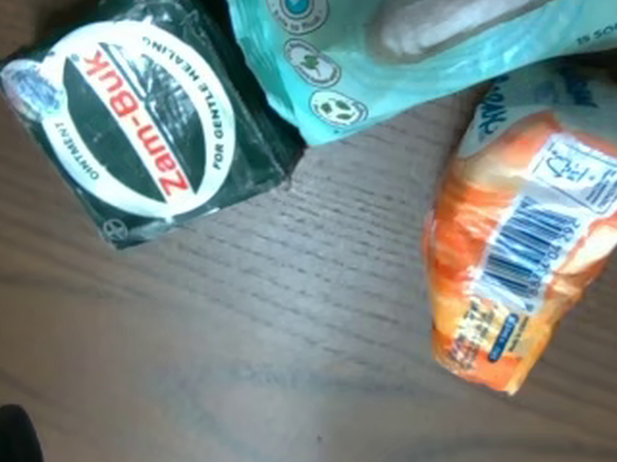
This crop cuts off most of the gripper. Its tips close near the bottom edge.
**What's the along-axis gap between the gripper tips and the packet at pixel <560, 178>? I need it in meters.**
0.046 m

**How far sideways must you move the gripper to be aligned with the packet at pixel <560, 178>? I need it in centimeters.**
right 4.5 cm

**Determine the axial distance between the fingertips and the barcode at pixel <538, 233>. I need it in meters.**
0.048 m

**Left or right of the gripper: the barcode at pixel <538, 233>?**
right

